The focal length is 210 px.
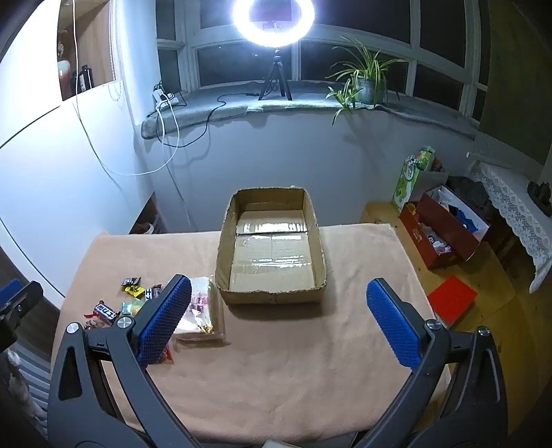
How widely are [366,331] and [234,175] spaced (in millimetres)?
697

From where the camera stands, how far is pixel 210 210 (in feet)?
3.001

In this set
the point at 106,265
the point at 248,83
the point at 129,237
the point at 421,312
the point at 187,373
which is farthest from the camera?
the point at 248,83

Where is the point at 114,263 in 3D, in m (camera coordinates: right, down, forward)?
(-0.405, 0.114, 0.399)

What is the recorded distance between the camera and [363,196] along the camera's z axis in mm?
901

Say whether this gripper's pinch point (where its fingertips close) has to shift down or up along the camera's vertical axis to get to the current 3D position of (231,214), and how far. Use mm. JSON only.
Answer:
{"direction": "up", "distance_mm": 41}

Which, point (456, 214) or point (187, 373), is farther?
point (456, 214)

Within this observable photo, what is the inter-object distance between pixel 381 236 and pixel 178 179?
768 mm

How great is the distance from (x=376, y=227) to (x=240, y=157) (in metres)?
0.530

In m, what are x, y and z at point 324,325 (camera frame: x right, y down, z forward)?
(0.078, 0.183, 0.317)

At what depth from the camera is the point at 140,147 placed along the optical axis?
67.8cm

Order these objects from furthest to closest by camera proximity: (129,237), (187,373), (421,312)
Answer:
1. (129,237)
2. (421,312)
3. (187,373)

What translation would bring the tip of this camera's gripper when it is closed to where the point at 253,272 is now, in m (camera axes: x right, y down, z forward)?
(-0.049, 0.071, 0.265)

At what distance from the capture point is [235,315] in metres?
0.335

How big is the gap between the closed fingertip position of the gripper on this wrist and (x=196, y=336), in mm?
249

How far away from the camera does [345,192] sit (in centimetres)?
88.2

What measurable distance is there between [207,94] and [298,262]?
0.865 metres

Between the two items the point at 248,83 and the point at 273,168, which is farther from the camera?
the point at 248,83

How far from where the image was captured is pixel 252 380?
0.820 ft

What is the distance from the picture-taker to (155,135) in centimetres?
64.2

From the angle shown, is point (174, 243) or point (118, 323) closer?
point (118, 323)

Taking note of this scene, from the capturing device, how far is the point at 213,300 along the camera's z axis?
33.4 cm

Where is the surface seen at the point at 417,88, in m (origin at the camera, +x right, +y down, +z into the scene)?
(1.023, -0.947, 1.078)

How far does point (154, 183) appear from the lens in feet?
2.624

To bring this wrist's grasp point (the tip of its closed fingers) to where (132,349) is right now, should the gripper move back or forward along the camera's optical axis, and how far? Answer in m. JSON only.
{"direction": "back", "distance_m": 0.080}

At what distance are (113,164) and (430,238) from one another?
3.894 ft

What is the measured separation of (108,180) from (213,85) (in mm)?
948
